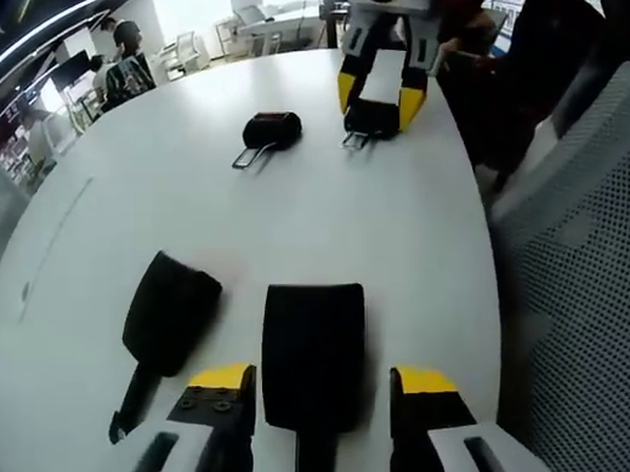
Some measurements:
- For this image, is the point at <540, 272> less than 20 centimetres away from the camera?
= Yes
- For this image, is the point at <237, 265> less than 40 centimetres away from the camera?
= Yes
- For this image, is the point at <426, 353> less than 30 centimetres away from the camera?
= Yes
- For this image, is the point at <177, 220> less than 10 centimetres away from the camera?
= No
